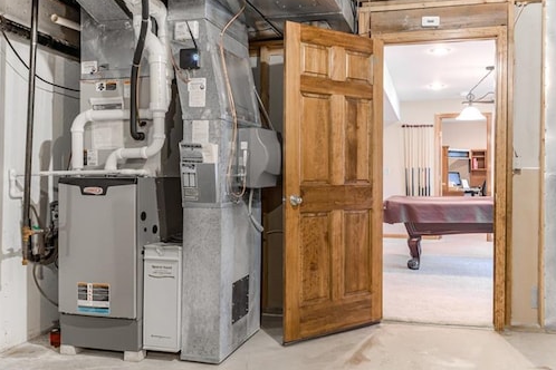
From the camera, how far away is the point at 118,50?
294 centimetres

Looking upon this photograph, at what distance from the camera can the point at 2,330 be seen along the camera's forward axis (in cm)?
290

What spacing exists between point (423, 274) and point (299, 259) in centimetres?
258

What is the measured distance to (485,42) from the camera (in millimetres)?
4519

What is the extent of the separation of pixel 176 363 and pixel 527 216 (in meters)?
2.58

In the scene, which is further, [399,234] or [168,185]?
[399,234]

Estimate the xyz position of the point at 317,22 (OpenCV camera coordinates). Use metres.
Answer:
(0.29, -1.17, 3.16)

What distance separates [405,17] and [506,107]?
1.01m

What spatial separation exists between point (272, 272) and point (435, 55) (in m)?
3.26

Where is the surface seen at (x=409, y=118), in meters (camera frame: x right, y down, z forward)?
(2.51, -1.27, 8.29)

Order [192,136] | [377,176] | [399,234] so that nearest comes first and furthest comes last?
[192,136] < [377,176] < [399,234]

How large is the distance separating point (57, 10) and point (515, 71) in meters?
3.30

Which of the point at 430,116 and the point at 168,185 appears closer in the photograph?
the point at 168,185

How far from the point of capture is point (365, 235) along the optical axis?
3237 millimetres

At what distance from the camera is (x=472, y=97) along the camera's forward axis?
7.43m

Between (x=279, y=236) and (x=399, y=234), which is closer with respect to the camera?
(x=279, y=236)

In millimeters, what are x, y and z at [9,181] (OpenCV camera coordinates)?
(-1703, -26, 2944)

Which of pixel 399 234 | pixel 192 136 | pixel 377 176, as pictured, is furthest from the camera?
pixel 399 234

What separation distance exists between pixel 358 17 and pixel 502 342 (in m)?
2.56

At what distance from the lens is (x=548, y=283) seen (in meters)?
3.04

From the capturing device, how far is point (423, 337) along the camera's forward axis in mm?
2993

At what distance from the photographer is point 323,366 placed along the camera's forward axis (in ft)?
8.47

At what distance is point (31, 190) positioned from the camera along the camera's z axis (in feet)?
10.2
